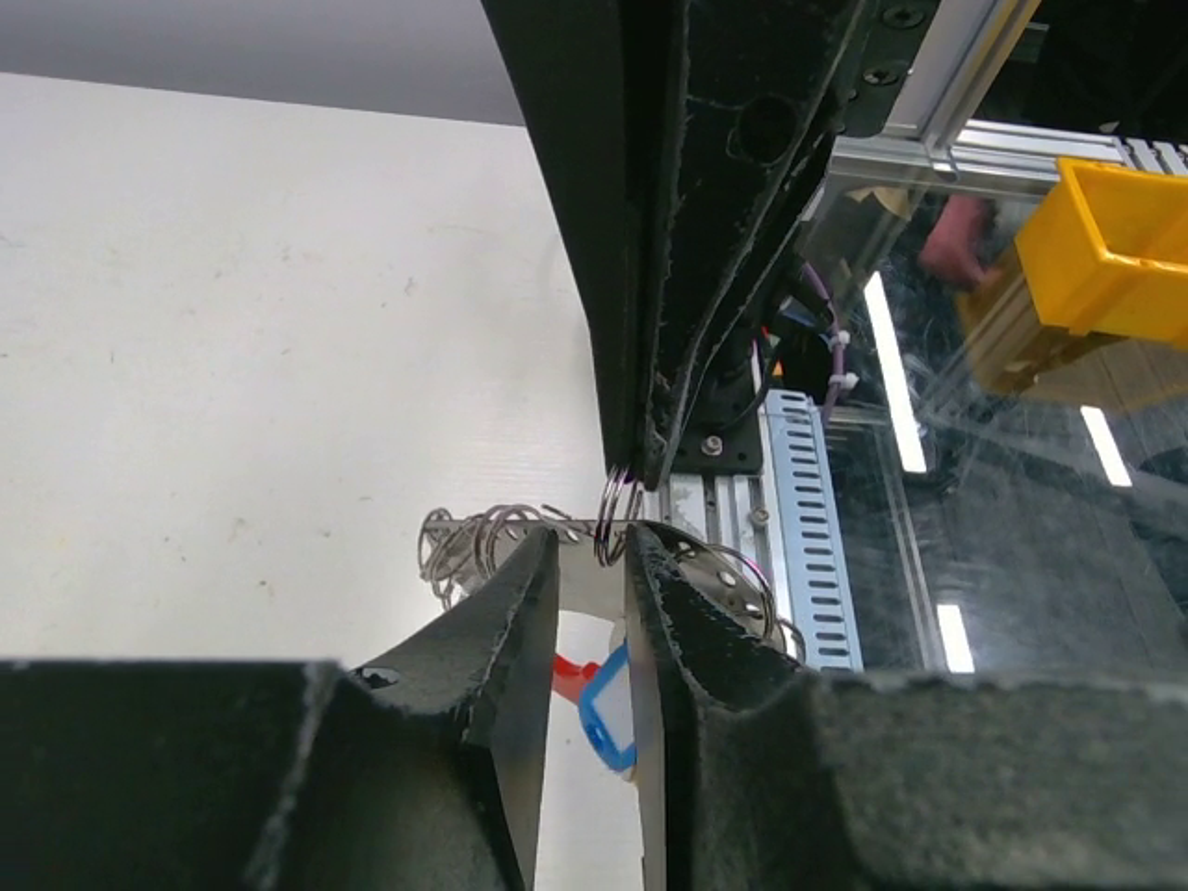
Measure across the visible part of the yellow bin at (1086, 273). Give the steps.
Physical size ~ 13.0 cm
Edges: (1097, 331), (1116, 167)
Size in pixels = sqrt((1116 - 1097)**2 + (331 - 167)**2) = 165 px
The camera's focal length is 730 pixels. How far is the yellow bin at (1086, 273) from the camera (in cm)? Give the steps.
Distance = focal length * physical size / size in pixels = 730 * 13.0 / 165 = 57.5 cm
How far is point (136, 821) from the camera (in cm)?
3.0
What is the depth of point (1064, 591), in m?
0.46
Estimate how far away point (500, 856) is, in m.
0.07
